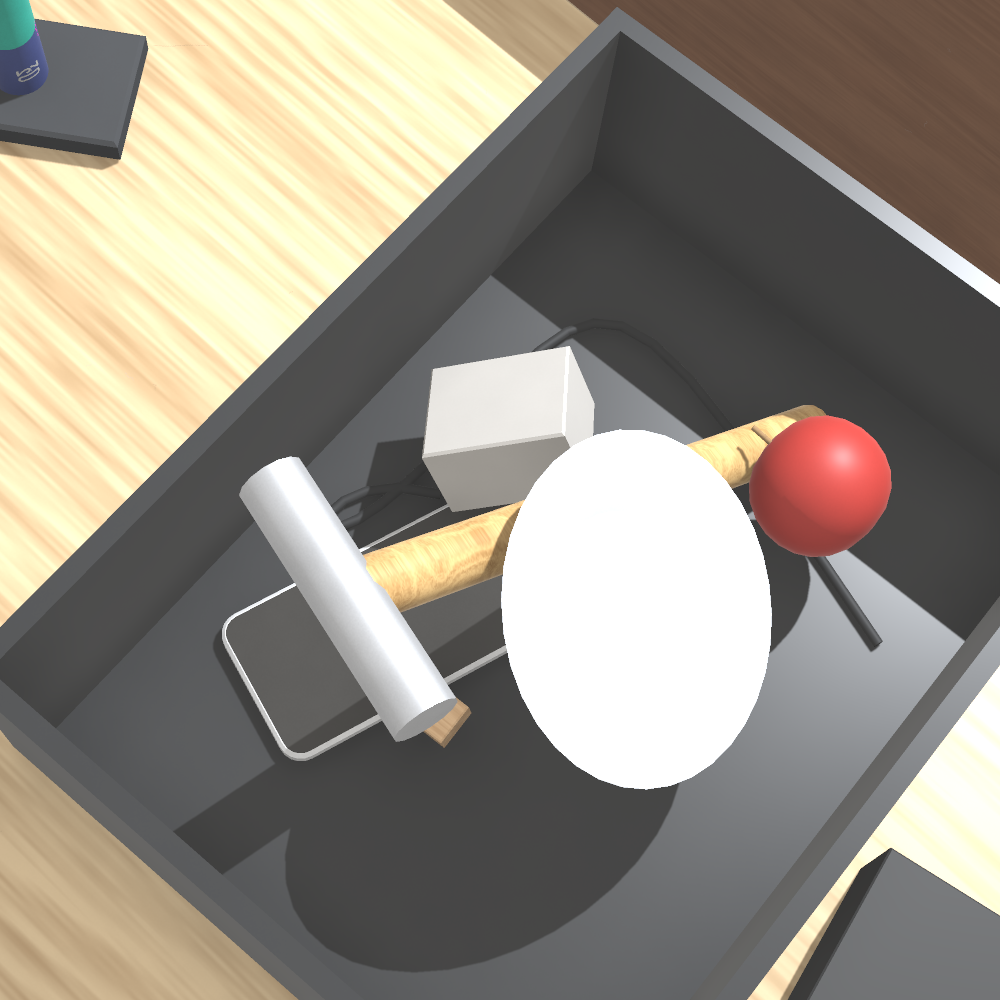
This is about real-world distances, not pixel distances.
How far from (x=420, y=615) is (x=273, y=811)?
0.107m

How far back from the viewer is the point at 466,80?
0.937 metres

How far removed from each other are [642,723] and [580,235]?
0.903ft

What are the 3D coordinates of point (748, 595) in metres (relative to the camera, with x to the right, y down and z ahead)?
(0.104, 0.040, 0.775)

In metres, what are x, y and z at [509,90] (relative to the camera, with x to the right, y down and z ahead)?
(0.005, -0.207, 0.937)

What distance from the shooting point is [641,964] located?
2.568 ft

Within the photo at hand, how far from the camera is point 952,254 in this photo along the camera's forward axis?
781 millimetres

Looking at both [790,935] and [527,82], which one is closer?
[790,935]

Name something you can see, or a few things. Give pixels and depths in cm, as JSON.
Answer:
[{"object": "hammer", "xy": [415, 571], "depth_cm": 68.4}]

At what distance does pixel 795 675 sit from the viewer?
83.3 cm

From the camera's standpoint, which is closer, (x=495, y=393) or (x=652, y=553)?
(x=652, y=553)

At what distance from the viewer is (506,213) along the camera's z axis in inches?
33.45

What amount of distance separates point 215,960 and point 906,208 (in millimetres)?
875

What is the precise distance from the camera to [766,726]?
82.3cm

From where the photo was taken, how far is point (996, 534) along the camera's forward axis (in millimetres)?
863

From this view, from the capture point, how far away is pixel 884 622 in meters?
0.844

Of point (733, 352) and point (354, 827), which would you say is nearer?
point (354, 827)

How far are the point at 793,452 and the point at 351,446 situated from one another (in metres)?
0.208
